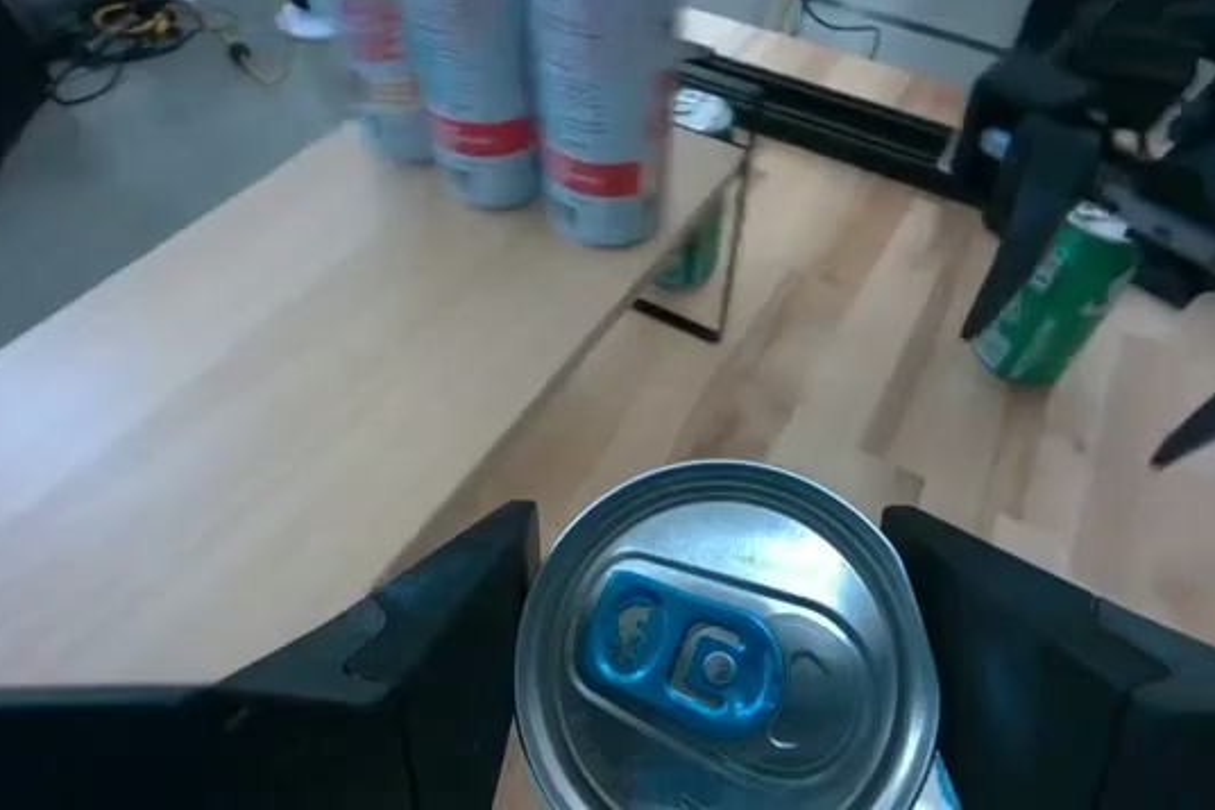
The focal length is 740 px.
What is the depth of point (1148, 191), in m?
0.26
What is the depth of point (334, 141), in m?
0.38
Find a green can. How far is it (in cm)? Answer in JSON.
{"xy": [1027, 346], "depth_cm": 45.9}
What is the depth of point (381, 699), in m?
0.06
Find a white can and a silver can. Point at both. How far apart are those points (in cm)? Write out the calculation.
White can: pixel (604, 41), depth ≈ 26.3 cm
Silver can: pixel (731, 686), depth ≈ 8.6 cm
Gap in the image plane ≈ 16.6 cm
Depth gap = 26.3 - 8.6 = 17.7 cm
Total distance = √(gap in the image plane² + depth gap²) = √(16.6² + 17.7²) = 24.3 cm
